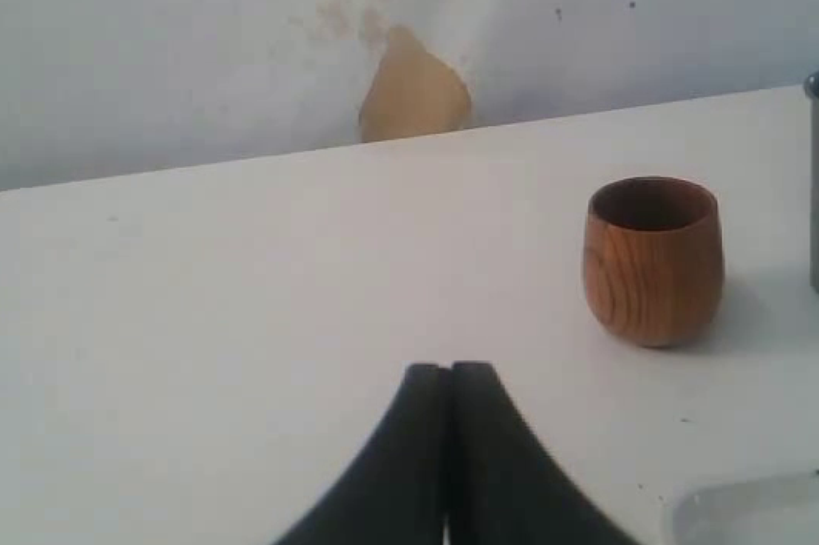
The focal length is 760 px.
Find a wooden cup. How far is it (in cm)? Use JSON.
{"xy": [651, 253], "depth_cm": 38.1}
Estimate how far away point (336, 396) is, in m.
0.420
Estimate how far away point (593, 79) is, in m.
0.763
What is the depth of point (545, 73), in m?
0.757
